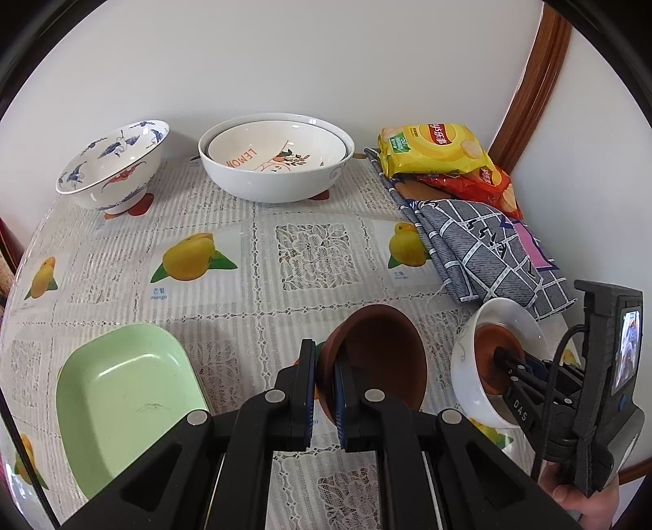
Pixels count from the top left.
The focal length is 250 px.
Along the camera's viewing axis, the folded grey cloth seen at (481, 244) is 0.23 meters out.
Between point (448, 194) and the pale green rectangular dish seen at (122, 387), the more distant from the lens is point (448, 194).
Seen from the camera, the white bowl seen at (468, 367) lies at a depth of 0.16 meters.
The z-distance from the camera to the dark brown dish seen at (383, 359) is 0.14 meters.
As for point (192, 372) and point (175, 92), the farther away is point (175, 92).
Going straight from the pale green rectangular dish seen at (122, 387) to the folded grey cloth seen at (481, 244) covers 0.37 meters.
